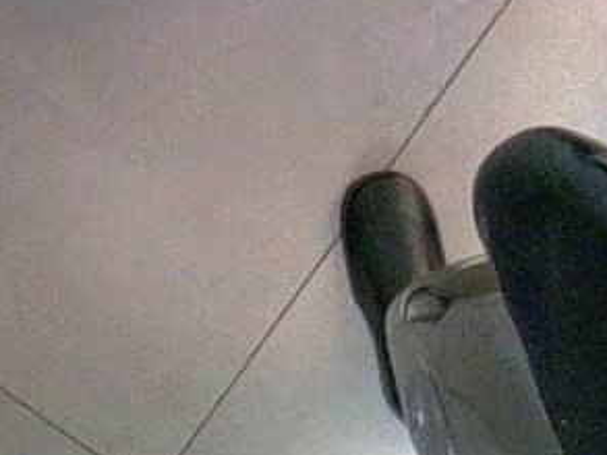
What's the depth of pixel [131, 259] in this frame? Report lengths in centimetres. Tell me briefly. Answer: 64.3 centimetres, roughly.
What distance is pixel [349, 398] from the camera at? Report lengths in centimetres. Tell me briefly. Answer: 66.3 centimetres from the camera.
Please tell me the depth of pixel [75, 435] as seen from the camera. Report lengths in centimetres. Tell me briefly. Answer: Depth: 67.7 centimetres.
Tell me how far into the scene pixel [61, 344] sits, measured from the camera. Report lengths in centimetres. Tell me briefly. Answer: I'd estimate 65.9 centimetres.
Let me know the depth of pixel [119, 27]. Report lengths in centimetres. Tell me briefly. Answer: 60.9 centimetres.
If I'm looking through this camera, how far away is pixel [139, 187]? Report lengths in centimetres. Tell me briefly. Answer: It's about 63.1 centimetres away.
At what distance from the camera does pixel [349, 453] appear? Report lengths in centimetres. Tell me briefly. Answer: Around 67.3 centimetres.
